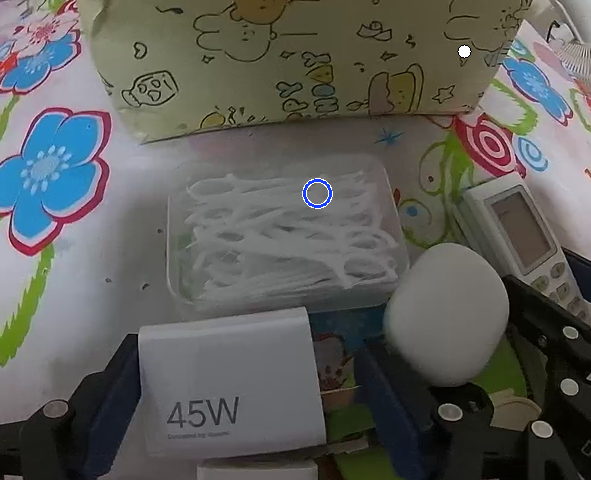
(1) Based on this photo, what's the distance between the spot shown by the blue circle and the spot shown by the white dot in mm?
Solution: approximately 105 millimeters
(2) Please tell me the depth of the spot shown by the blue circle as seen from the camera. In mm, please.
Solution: approximately 138 millimeters
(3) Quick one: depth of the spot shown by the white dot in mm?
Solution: approximately 138 millimeters
